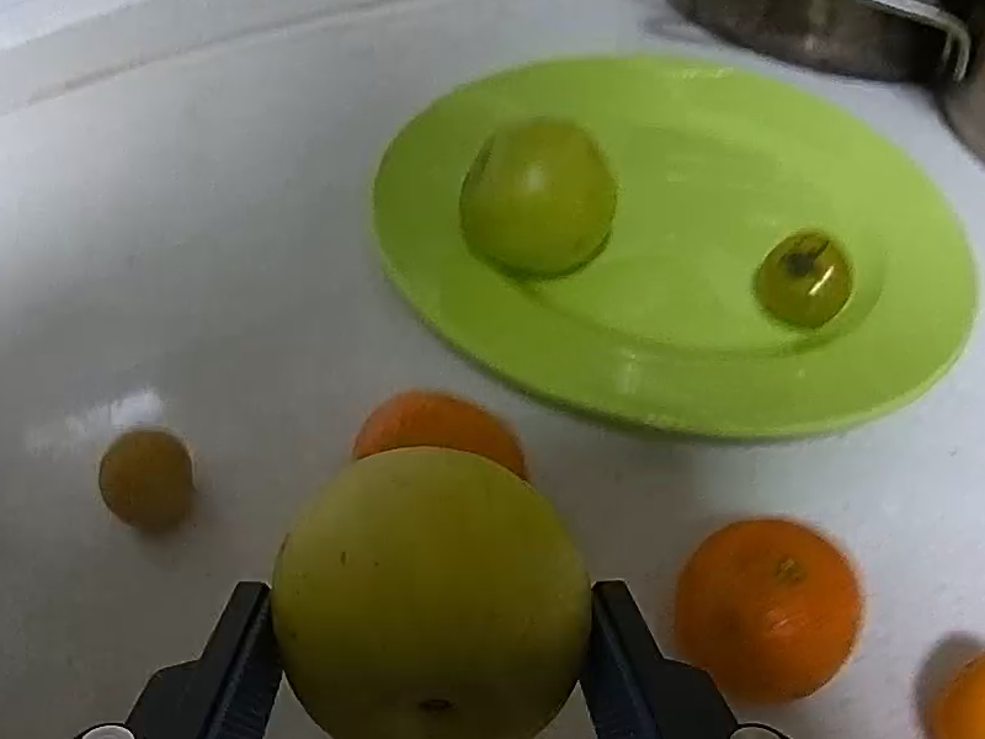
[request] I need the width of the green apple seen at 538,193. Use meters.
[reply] 0.047
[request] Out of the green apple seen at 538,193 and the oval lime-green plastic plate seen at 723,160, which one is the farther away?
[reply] oval lime-green plastic plate
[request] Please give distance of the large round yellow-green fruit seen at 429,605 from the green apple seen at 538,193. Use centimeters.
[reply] 14.8
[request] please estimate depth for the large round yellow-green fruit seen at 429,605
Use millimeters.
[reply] 95
